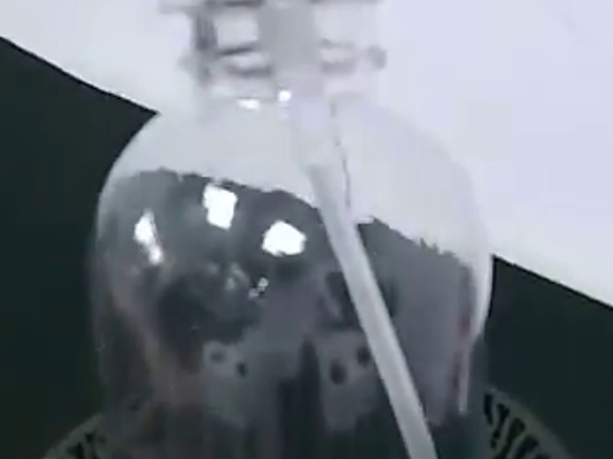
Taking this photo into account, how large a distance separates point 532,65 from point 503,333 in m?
0.106

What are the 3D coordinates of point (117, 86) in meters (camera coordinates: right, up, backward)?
(-0.092, 0.070, -0.438)

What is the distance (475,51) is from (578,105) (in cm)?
4.5

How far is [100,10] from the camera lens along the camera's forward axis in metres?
0.434

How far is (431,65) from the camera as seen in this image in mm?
351

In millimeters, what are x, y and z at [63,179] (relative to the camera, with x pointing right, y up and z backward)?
(-94, 19, -350)

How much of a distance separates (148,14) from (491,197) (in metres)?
0.182

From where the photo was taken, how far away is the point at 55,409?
0.243 m

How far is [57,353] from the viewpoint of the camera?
263 mm

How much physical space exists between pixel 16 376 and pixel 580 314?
182 millimetres

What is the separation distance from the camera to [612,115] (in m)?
0.316

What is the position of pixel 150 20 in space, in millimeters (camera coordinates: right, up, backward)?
(-72, 97, -416)

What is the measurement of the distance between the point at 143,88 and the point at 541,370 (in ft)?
0.805

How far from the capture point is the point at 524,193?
0.342 m

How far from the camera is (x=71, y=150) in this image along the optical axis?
37.0cm

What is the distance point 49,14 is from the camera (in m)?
0.456

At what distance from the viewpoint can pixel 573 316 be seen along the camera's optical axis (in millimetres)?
297

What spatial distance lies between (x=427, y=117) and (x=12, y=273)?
6.67 inches
